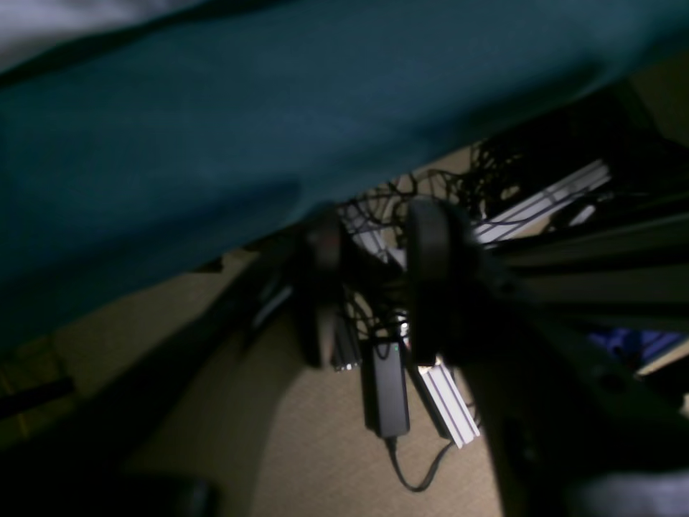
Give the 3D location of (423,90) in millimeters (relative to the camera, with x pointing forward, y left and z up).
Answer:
(168, -35, 73)

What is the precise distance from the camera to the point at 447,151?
0.189 metres

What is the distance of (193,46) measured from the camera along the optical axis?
16.1 centimetres

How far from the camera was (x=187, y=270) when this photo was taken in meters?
0.181

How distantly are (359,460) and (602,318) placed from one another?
0.833 meters

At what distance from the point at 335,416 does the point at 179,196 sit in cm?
87.7

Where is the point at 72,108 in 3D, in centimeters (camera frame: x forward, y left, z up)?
(15.5, 10.0, 5.5)

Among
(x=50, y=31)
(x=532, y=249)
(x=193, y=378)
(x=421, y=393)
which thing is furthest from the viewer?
(x=421, y=393)

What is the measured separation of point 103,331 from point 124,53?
0.936 meters

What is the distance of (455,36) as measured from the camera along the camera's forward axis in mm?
170

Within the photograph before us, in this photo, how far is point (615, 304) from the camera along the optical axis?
0.215 meters

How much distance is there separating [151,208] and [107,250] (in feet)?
0.073

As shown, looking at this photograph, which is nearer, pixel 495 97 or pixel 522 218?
pixel 495 97

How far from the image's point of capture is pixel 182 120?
0.158 m

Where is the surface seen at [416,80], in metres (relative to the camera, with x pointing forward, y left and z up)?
(0.167, -0.032, 0.077)

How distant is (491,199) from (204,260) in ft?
3.231

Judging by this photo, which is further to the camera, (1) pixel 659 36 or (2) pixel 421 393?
(2) pixel 421 393

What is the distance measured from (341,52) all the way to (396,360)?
32.32 inches

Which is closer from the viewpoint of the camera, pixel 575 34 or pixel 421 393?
pixel 575 34

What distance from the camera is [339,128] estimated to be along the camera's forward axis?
0.164m

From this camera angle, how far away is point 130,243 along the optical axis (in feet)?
0.513

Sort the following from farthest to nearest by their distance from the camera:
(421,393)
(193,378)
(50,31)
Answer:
(421,393), (50,31), (193,378)

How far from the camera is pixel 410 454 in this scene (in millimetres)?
931
